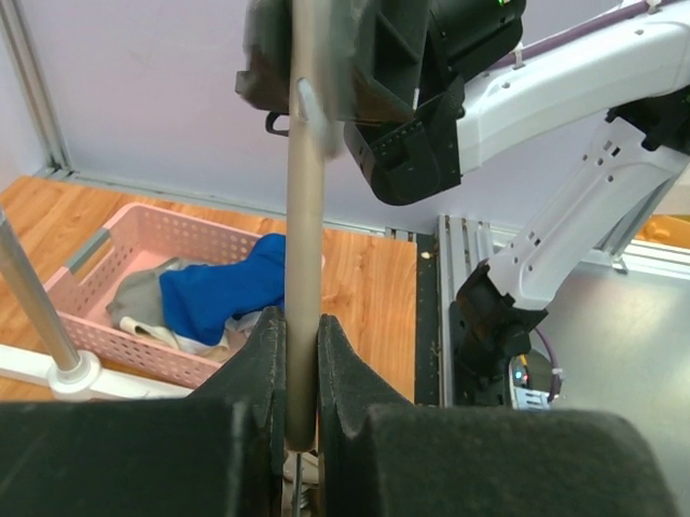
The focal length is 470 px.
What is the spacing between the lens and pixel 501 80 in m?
0.316

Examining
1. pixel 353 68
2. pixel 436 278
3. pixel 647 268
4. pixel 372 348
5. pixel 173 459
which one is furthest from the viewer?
pixel 647 268

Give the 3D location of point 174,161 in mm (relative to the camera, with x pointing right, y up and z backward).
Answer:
(-318, 181, -842)

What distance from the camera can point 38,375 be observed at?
49.7cm

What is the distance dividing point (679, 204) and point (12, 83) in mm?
2031

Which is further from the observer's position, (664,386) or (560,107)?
(664,386)

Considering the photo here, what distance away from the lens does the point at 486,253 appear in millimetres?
787

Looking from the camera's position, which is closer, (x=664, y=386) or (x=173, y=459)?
(x=173, y=459)

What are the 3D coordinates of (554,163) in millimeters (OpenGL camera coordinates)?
(331, 151, -763)

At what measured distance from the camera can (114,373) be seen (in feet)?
1.675

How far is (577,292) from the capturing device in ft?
2.454

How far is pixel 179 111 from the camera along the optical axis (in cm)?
77.5

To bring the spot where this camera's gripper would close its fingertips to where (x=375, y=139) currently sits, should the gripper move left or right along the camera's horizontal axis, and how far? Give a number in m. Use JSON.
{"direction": "right", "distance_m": 0.031}

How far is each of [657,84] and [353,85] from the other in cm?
30.6

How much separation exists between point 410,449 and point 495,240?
83.1 cm

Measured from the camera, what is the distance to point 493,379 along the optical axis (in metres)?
0.584

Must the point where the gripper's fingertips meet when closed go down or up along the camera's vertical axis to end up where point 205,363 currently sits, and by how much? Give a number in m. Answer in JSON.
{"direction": "down", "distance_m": 0.091}

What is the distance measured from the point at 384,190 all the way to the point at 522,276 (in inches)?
9.27

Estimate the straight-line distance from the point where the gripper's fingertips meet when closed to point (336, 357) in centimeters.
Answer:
4.7

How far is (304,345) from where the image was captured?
0.411 feet

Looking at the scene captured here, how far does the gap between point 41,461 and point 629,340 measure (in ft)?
2.591

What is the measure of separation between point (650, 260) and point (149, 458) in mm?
960

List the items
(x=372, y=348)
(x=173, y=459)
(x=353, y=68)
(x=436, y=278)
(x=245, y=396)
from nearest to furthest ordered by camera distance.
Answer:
(x=173, y=459) → (x=245, y=396) → (x=353, y=68) → (x=372, y=348) → (x=436, y=278)

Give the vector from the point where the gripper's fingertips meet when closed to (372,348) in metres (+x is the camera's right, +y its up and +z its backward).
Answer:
(0.047, -0.099, -0.468)

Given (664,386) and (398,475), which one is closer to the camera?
(398,475)

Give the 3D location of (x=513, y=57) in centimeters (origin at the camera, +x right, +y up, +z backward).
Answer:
(11.0, 13.2, -31.4)

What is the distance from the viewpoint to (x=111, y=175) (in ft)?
2.875
